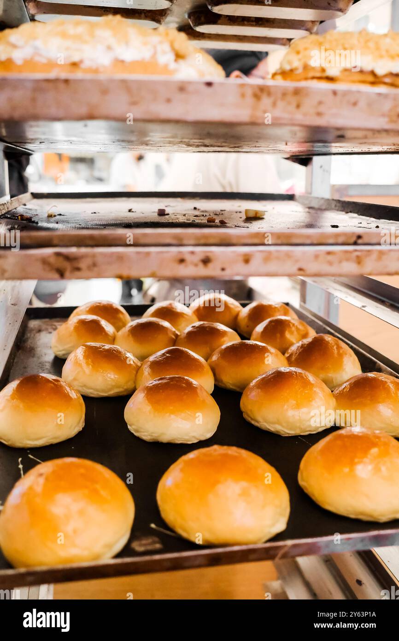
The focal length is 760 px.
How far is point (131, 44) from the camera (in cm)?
46.3
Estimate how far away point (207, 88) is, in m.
0.442
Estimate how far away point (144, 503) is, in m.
0.545
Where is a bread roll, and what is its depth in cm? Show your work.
Position in the image: (223, 497)
Edges: (157, 489), (288, 505)
Apparent size = √((288 − 157)² + (505 − 489)²) = 132 px
Actual size ≈ 9.0 cm
Distance from the camera = focal length × actual size ÷ apparent size = 760 × 9.0 ÷ 132 = 51.8 cm
